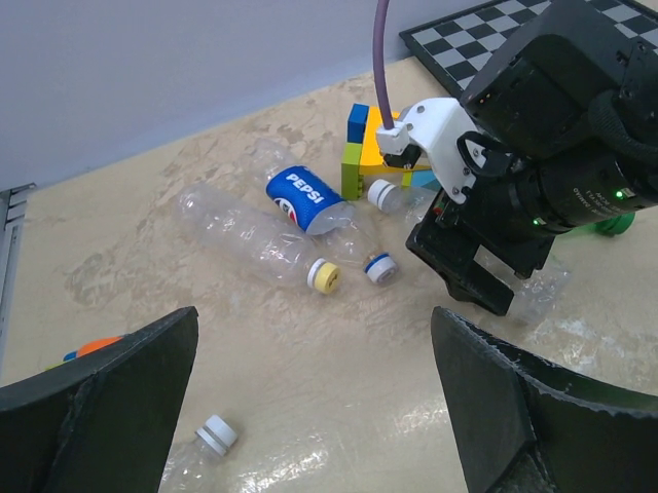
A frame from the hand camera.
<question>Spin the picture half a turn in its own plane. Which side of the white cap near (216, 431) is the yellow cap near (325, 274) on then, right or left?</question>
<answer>left</answer>
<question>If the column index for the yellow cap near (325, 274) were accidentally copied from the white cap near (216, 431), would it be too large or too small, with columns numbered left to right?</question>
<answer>too small</answer>
